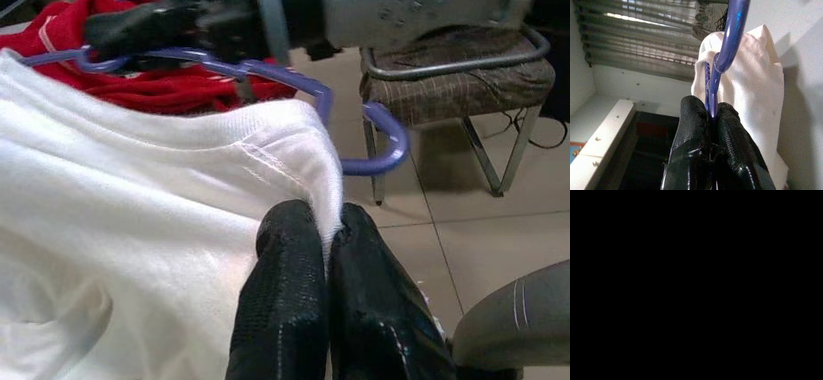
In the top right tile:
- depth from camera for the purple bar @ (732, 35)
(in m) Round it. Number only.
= 0.06
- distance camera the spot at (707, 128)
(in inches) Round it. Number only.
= 3
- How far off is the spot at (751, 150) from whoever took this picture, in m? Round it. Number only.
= 0.06
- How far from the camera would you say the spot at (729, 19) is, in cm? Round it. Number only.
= 6
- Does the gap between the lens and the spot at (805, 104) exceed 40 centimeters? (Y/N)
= N.
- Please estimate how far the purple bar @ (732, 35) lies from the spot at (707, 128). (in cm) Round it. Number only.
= 4
